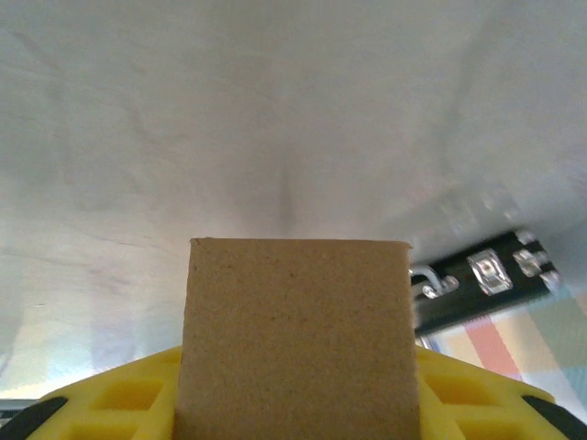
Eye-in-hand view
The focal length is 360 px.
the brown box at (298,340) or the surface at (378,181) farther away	the surface at (378,181)
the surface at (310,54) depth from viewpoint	9.5cm
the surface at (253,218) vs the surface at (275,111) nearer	the surface at (275,111)
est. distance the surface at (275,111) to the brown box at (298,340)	7.5cm
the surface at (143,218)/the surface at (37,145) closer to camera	the surface at (37,145)
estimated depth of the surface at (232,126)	11.2cm
